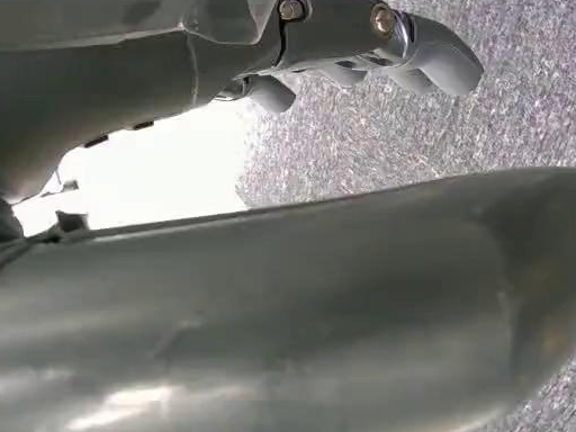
Estimate the camera's range to pixel (554,150). In meters, please. Number only.
0.613
Estimate the camera's range to pixel (387,114). In meters, please. Number only.
0.886
Estimate the camera's range to pixel (496,119). In meters, please. Number only.
0.683
